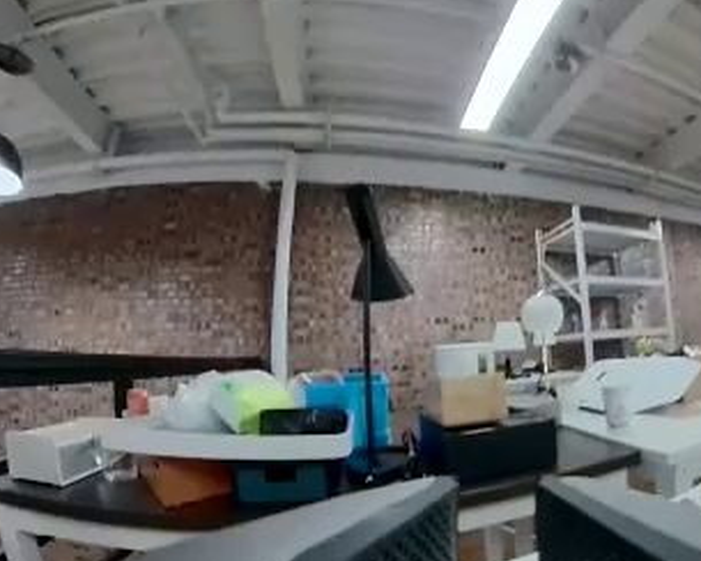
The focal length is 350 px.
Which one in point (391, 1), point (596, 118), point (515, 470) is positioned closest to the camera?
point (515, 470)

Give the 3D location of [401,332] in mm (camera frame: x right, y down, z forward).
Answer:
(370, 393, 2648)

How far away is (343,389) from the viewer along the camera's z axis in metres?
0.778

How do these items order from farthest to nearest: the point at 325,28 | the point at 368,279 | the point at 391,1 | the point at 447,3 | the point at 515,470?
the point at 325,28 → the point at 447,3 → the point at 391,1 → the point at 368,279 → the point at 515,470

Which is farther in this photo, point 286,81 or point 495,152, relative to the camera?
point 495,152

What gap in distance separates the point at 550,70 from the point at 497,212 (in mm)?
1253

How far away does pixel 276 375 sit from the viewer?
2478mm

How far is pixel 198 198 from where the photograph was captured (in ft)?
9.739

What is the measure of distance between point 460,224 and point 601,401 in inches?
88.17

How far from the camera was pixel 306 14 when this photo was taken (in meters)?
2.021

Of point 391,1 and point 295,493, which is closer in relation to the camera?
point 295,493

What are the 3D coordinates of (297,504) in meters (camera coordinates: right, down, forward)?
(-0.095, 0.314, 0.467)

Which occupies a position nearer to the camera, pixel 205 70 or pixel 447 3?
pixel 447 3

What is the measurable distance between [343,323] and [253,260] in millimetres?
842

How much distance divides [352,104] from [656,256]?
3.270m

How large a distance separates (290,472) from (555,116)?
8.649 feet

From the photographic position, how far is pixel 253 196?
2.949 meters

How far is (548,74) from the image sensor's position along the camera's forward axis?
2024mm

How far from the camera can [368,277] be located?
2.169ft

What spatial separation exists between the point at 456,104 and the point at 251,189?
1.773m

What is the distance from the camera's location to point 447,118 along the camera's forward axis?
2.808 metres

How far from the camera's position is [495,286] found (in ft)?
8.858

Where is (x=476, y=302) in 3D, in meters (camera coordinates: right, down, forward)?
(0.997, 0.170, 2.674)
